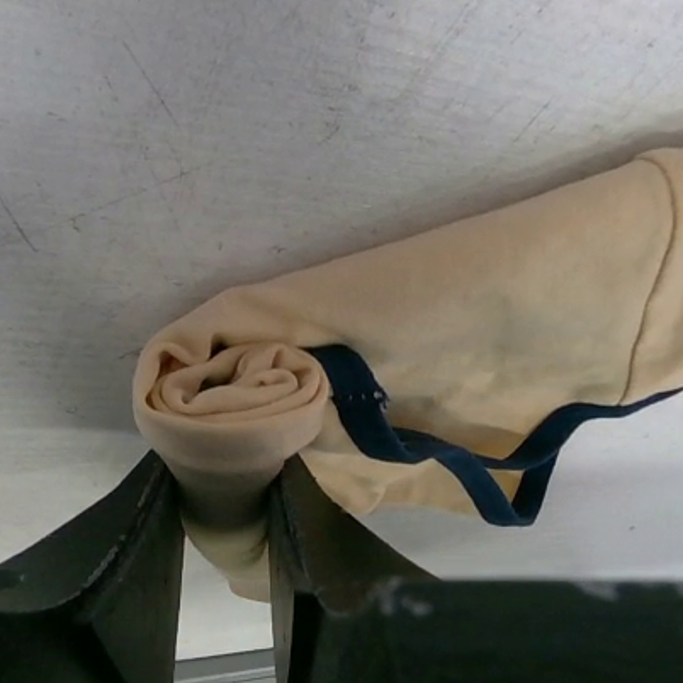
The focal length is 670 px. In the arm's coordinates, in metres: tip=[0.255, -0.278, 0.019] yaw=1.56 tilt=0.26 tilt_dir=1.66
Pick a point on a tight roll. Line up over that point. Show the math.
Tight roll: pixel (231, 398)
Going straight down, the gripper lands at: (230, 448)
Offset right in the picture ≈ -0.002 m
Offset up in the picture ≈ 0.035 m
Picture right, in the arm's axes = (cos(yaw), sin(yaw)) = (cos(1.56), sin(1.56)) = (0.011, 1.000)
Picture up, in the arm's axes = (-sin(yaw), cos(yaw)) = (-1.000, 0.011)
Move = offset right × picture right + offset up × picture up = -0.002 × (0.011, 1.000) + 0.035 × (-1.000, 0.011) = (-0.035, -0.002) m
Goal = tip + move = (0.255, -0.278) + (-0.035, -0.002) = (0.220, -0.280) m
Length of the move = √((-0.035)² + (-0.002)²) = 0.035 m
Lined up before the move (within 0.02 m)? 0.035 ≥ 0.02, so no
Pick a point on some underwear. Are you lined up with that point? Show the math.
Underwear: pixel (512, 303)
Going straight down, the gripper lands at: (230, 448)
Offset right in the picture ≈ 0.053 m
Offset up in the picture ≈ 0.039 m
Picture right, in the arm's axes = (cos(yaw), sin(yaw)) = (cos(1.56), sin(1.56)) = (0.011, 1.000)
Picture up, in the arm's axes = (-sin(yaw), cos(yaw)) = (-1.000, 0.011)
Move = offset right × picture right + offset up × picture up = 0.053 × (0.011, 1.000) + 0.039 × (-1.000, 0.011) = (-0.038, 0.053) m
Goal = tip + move = (0.255, -0.278) + (-0.038, 0.053) = (0.217, -0.225) m
Length of the move = √((-0.038)² + 0.053²) = 0.065 m
Lined up (within 0.02 m)? 0.065 ≥ 0.02, so no
